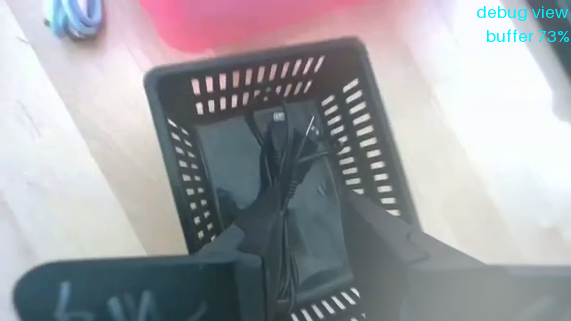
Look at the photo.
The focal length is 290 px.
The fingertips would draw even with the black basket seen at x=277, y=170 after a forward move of 7 cm.
